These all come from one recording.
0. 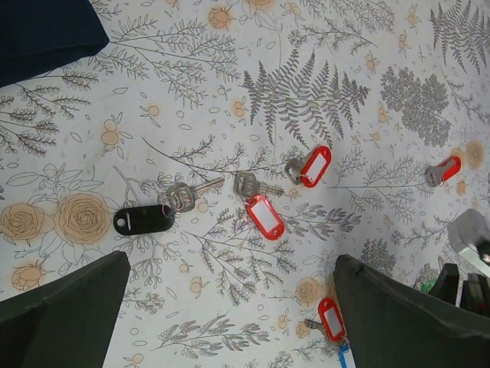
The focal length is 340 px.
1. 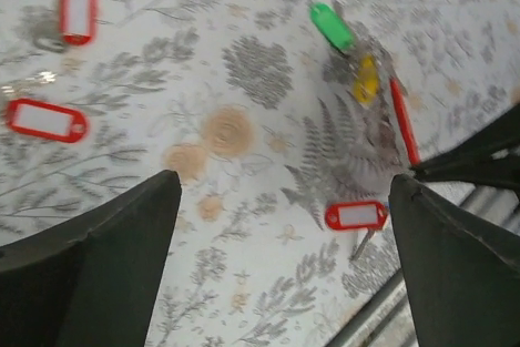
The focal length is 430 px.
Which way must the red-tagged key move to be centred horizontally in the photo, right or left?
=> right
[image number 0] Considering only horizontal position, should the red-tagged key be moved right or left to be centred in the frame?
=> left
